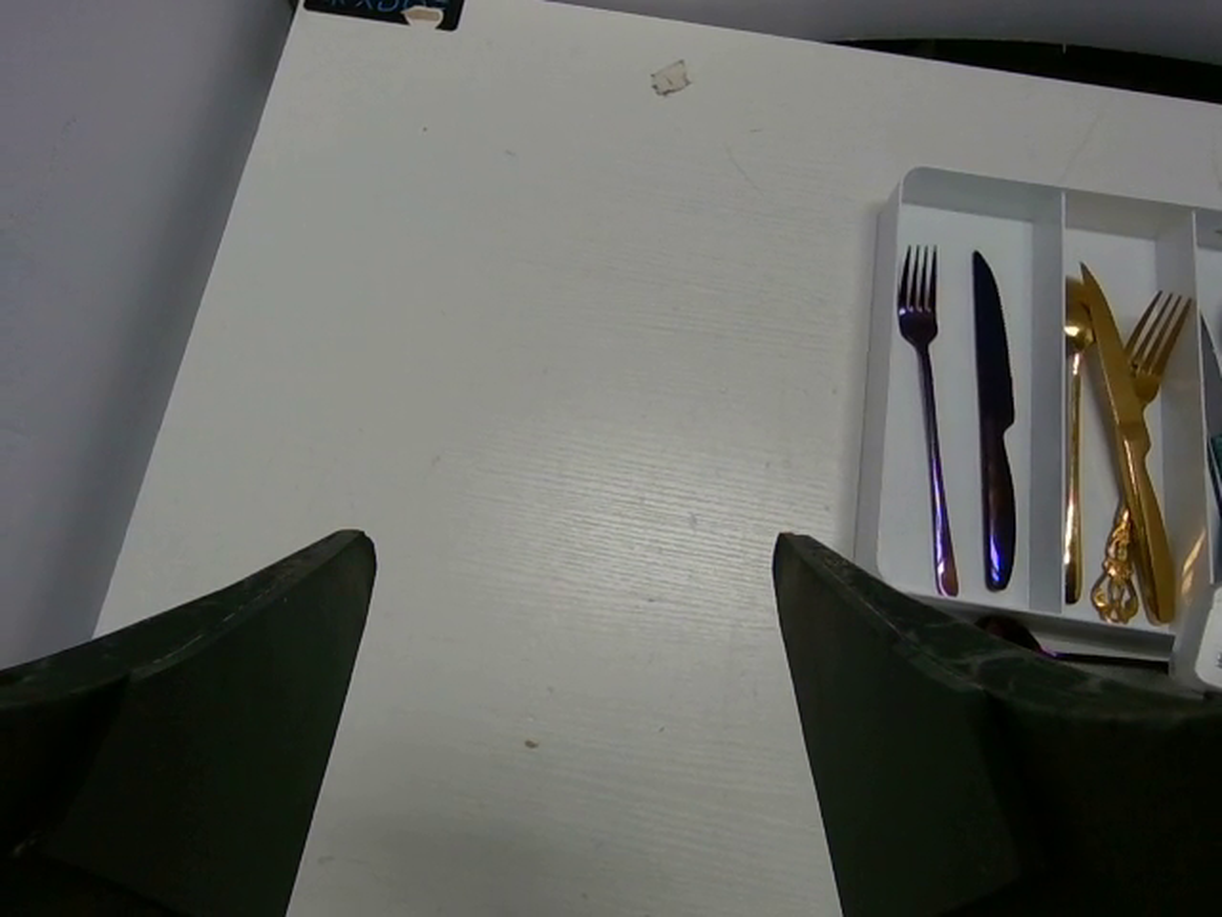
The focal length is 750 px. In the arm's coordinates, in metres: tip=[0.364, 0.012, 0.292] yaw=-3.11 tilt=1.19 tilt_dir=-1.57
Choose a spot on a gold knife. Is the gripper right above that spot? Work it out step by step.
Gold knife: at (1156, 572)
Spot straight below the gripper: (563, 648)
Gap right in the picture ≈ 0.337 m
Gap up in the picture ≈ 0.040 m
Picture right, in the arm's axes = (cos(yaw), sin(yaw)) = (cos(-3.11), sin(-3.11)) = (-1.000, -0.032)
Picture up, in the arm's axes = (-sin(yaw), cos(yaw)) = (0.032, -1.000)
Move = gap right × picture right + gap up × picture up = 0.337 × (-1.000, -0.032) + 0.040 × (0.032, -1.000) = (-0.336, -0.051) m
Goal = tip + move = (0.364, 0.012) + (-0.336, -0.051) = (0.028, -0.039) m
Length of the move = √((-0.336)² + (-0.051)²) = 0.340 m
Lined up (within 0.02 m)? 0.340 ≥ 0.02, so no
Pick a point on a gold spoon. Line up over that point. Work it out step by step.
Gold spoon: at (1079, 335)
Spot straight below the gripper: (563, 648)
Gap right in the picture ≈ 0.315 m
Gap up in the picture ≈ 0.185 m
Picture right, in the arm's axes = (cos(yaw), sin(yaw)) = (cos(-3.11), sin(-3.11)) = (-1.000, -0.032)
Picture up, in the arm's axes = (-sin(yaw), cos(yaw)) = (0.032, -1.000)
Move = gap right × picture right + gap up × picture up = 0.315 × (-1.000, -0.032) + 0.185 × (0.032, -1.000) = (-0.309, -0.195) m
Goal = tip + move = (0.364, 0.012) + (-0.309, -0.195) = (0.055, -0.183) m
Length of the move = √((-0.309)² + (-0.195)²) = 0.365 m
Lined up to begin with (within 0.02 m)? 0.365 ≥ 0.02, so no
